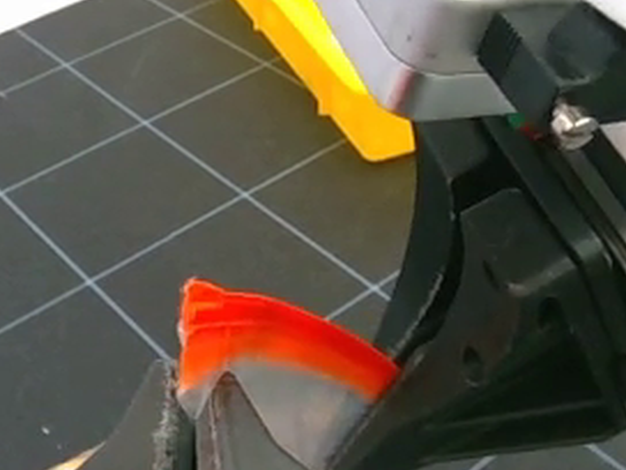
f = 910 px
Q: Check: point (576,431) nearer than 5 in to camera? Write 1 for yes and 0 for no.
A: 0
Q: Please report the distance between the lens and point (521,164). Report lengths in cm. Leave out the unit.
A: 17.4
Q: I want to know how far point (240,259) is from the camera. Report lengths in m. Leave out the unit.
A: 0.492
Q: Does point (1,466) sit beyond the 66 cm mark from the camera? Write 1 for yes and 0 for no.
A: 0
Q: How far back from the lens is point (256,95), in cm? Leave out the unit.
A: 61.7
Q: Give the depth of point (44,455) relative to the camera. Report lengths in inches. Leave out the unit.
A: 15.5
